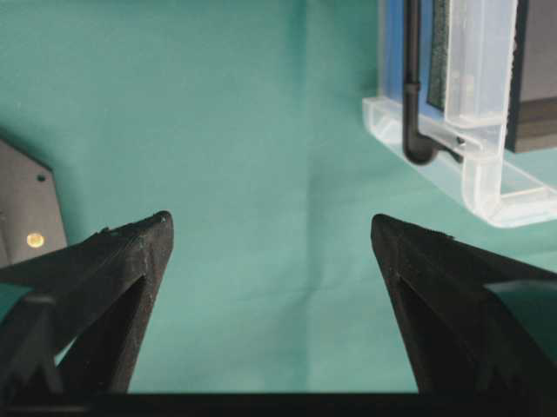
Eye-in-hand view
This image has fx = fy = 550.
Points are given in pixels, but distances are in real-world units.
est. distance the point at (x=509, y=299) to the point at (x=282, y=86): 32.6 centimeters.
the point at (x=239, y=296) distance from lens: 46.5 centimeters.
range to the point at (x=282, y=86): 40.3 centimeters.
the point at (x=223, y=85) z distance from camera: 39.3 centimeters.
